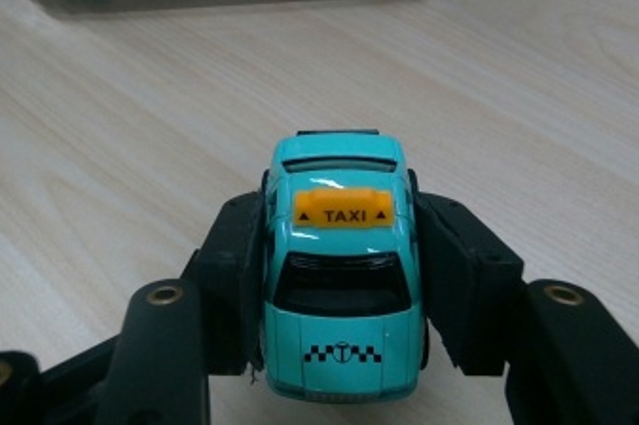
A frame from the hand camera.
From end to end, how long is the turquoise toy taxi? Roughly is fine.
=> That's around 6 centimetres.
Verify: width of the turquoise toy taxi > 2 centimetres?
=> yep
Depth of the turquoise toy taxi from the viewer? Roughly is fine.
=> 8 centimetres, roughly.
